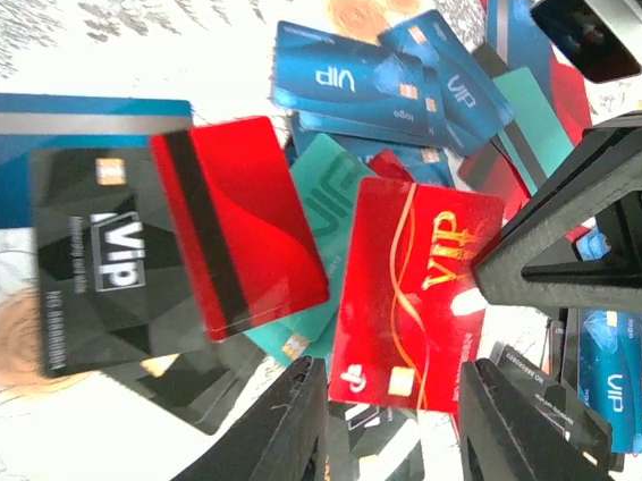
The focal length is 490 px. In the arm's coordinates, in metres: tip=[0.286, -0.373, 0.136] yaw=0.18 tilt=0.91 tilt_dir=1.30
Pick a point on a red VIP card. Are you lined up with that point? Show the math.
Red VIP card: pixel (413, 302)
Where the gripper would land if lowered vertically: (250, 386)
Gap right in the image ≈ 0.042 m
Gap up in the image ≈ 0.027 m
Image right, in the arm's axes = (cos(yaw), sin(yaw)) = (cos(0.18), sin(0.18)) = (0.984, 0.179)
Image up, in the arm's axes = (-sin(yaw), cos(yaw)) = (-0.179, 0.984)
Move = gap right × image right + gap up × image up = 0.042 × (0.984, 0.179) + 0.027 × (-0.179, 0.984) = (0.036, 0.034) m
Goal = tip + move = (0.286, -0.373) + (0.036, 0.034) = (0.322, -0.339) m
Length of the move = √(0.036² + 0.034²) = 0.050 m
Lined up (within 0.02 m)? 0.050 ≥ 0.02, so no
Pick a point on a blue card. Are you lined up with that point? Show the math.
Blue card: pixel (422, 160)
Where the gripper would land if lowered vertically: (250, 386)
Gap right in the image ≈ 0.082 m
Gap up in the image ≈ 0.114 m
Image right, in the arm's axes = (cos(yaw), sin(yaw)) = (cos(0.18), sin(0.18)) = (0.984, 0.179)
Image up, in the arm's axes = (-sin(yaw), cos(yaw)) = (-0.179, 0.984)
Move = gap right × image right + gap up × image up = 0.082 × (0.984, 0.179) + 0.114 × (-0.179, 0.984) = (0.060, 0.127) m
Goal = tip + move = (0.286, -0.373) + (0.060, 0.127) = (0.346, -0.246) m
Length of the move = √(0.060² + 0.127²) = 0.140 m
Lined up (within 0.02 m)? 0.140 ≥ 0.02, so no
